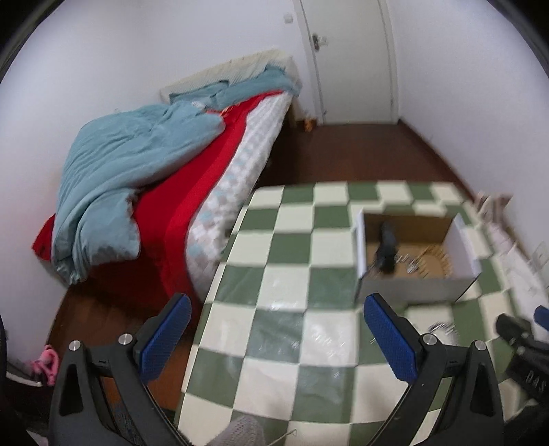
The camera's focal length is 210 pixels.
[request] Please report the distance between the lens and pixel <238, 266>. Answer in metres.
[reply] 0.372
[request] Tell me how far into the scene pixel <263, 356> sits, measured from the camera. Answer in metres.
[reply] 0.251
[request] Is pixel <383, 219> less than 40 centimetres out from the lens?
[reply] yes
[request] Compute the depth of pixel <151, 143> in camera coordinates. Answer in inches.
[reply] 24.9
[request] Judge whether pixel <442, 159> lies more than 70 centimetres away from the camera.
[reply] yes
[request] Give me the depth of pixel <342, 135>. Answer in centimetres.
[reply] 177.5
